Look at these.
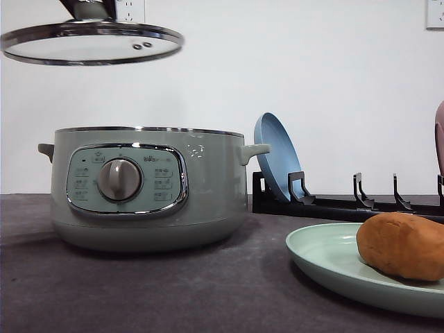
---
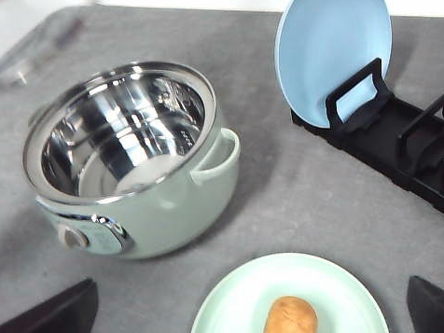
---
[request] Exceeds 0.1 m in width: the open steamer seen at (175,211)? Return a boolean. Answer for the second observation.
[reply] True
